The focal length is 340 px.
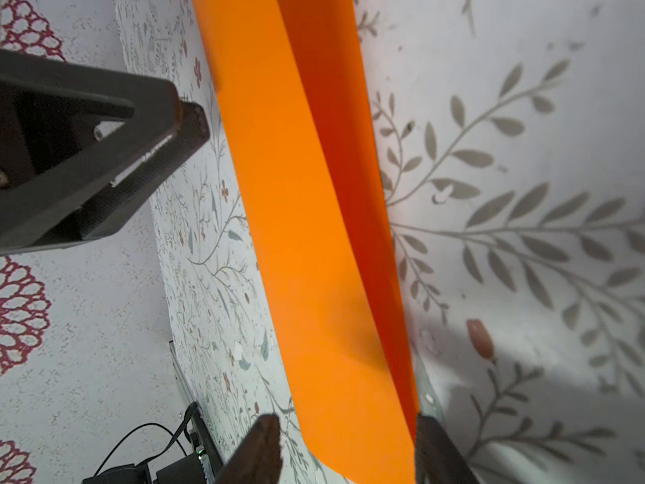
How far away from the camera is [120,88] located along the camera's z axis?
12.7 centimetres

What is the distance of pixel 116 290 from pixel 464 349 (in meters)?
0.704

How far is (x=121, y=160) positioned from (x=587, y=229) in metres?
0.141

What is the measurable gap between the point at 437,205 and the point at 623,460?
0.060 m

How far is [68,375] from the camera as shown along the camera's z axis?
0.631m

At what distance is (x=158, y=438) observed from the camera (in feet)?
2.367

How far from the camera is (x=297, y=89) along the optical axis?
11.2 centimetres

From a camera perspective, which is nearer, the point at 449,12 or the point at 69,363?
the point at 449,12

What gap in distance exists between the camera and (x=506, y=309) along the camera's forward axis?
2.87 inches

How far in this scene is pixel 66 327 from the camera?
0.620 metres

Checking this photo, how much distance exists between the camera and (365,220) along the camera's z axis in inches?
4.04

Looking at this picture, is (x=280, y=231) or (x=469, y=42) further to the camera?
(x=280, y=231)

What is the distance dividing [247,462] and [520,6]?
0.103 m

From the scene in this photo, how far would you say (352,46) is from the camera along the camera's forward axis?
99mm

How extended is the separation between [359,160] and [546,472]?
8.7 centimetres

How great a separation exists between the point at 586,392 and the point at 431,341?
0.125ft

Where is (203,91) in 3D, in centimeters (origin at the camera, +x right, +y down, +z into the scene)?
(-8.0, -9.6, 23.6)

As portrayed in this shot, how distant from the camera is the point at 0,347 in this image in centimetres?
58.0

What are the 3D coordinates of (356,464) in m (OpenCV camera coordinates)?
(0.014, 0.084, 0.135)

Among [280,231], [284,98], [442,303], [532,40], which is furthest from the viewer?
[280,231]

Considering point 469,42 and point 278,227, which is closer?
point 469,42

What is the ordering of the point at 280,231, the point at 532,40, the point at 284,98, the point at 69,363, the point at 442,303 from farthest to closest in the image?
1. the point at 69,363
2. the point at 280,231
3. the point at 284,98
4. the point at 442,303
5. the point at 532,40

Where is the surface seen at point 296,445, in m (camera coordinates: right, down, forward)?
(-0.014, 0.112, 0.199)
